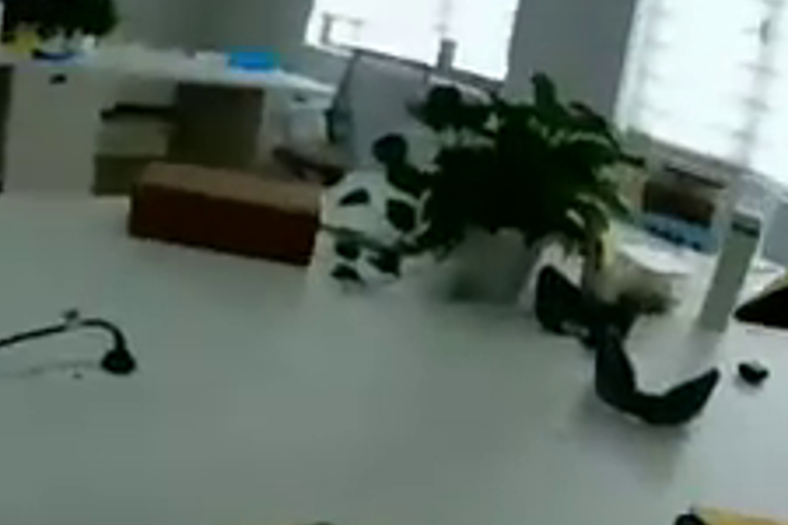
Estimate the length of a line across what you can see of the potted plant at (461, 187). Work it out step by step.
True size ≈ 43.2 cm
Endpoints: (351, 187), (618, 187)
Apparent size = 618 - 351 = 267 px
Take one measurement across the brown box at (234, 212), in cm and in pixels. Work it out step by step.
True size ≈ 28.7 cm
Endpoints: (135, 196), (315, 226)
Apparent size = sqrt((315 - 135)^2 + (226 - 196)^2) = 182 px
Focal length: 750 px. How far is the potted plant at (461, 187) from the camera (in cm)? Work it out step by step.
Distance = focal length * true size / apparent size = 750 * 43.2 / 267 = 121.3 cm
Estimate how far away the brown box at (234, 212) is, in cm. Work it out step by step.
Distance = focal length * true size / apparent size = 750 * 28.7 / 182 = 118.3 cm
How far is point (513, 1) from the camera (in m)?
3.384
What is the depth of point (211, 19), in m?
6.087
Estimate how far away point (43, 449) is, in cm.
59.6
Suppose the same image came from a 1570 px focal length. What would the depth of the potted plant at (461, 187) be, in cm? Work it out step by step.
Distance = focal length * true size / apparent size = 1570 * 43.2 / 267 = 254.0 cm
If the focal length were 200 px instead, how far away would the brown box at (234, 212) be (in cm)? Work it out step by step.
Distance = focal length * true size / apparent size = 200 * 28.7 / 182 = 31.5 cm
